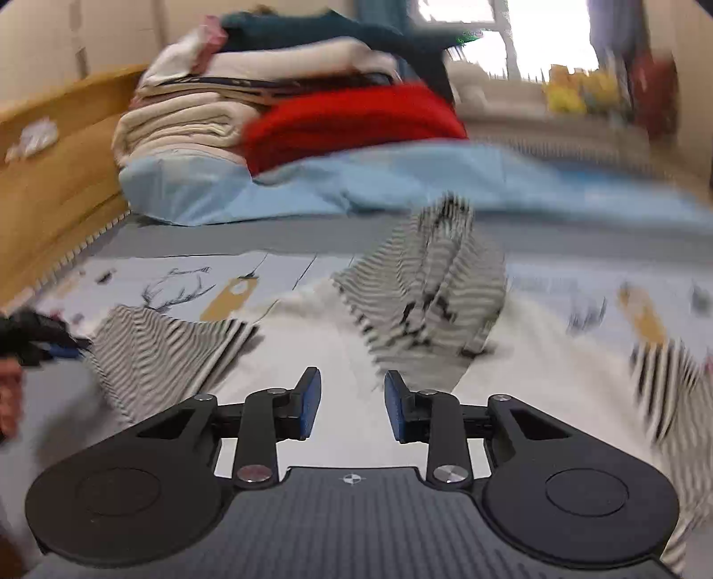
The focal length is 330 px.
the printed bedsheet seen at [187, 285] observed depth: 0.57m
range to the surface at [267, 281]: 0.54m
the surface at [510, 298] depth from viewpoint: 0.41m
the surface at [223, 191] camera range: 0.83m
farther object (the surface at [600, 316] | the surface at [551, 236]): the surface at [551, 236]
